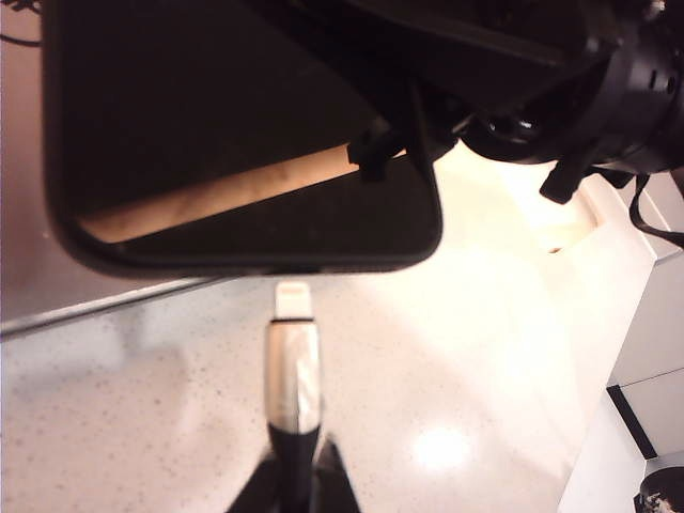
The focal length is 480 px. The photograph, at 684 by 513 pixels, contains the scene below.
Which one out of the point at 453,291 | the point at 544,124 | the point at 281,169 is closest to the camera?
the point at 281,169

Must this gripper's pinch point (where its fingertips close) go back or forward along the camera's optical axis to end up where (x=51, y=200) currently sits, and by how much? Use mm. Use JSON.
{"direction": "back", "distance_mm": 20}

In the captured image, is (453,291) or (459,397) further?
(453,291)

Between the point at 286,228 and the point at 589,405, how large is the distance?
0.413 metres

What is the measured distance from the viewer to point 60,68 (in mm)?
81

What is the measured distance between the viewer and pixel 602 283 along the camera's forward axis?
653 mm

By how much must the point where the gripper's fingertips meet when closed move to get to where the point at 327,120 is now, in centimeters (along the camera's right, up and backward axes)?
(0.4, 6.9, -1.5)

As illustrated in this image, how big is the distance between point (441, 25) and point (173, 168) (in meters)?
0.072

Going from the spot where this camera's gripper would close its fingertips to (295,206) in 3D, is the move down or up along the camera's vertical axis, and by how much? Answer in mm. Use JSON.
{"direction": "up", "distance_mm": 48}

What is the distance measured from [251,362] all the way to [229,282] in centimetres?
3.5

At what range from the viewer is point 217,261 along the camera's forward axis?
0.084 meters

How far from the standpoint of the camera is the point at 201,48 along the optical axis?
3.85 inches

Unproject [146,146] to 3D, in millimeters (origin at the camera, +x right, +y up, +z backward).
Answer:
(-36, 19, -85)

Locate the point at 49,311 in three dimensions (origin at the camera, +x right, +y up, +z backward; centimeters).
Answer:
(-8.1, -1.4, -13.2)

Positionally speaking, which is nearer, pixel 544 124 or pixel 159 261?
pixel 159 261

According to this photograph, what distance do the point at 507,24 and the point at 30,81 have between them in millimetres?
151

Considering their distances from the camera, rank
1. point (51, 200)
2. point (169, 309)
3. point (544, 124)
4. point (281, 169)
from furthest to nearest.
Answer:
1. point (169, 309)
2. point (544, 124)
3. point (281, 169)
4. point (51, 200)

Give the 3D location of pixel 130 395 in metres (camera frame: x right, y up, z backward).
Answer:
(-0.070, -0.044, -0.155)

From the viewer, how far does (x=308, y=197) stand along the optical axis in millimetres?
99

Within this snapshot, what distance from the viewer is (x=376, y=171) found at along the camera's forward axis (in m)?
0.111

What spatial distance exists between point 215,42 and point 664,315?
1994 mm

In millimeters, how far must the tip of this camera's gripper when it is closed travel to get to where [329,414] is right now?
118

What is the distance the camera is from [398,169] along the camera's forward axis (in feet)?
0.375

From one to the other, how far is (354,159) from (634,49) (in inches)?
3.97

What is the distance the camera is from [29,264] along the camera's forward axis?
0.438 ft

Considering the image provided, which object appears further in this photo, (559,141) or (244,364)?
(244,364)

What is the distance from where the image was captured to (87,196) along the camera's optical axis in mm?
77
